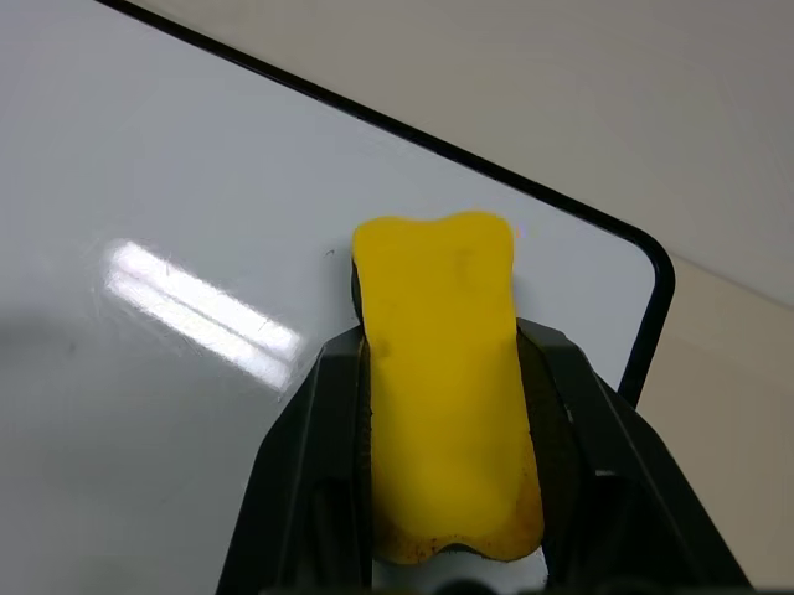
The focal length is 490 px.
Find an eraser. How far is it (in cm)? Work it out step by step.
Location: (446, 371)
Endpoints: (435, 219), (460, 543)
Apparent size = √((460 − 435)² + (543 − 219)²) = 325 px
True size ≈ 6.2 cm
Distance from the camera = focal length × true size ÷ apparent size = 490 × 6.2 ÷ 325 = 9.3 cm
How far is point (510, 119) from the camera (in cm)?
14.0
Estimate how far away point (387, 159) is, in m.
0.129
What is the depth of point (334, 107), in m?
0.134
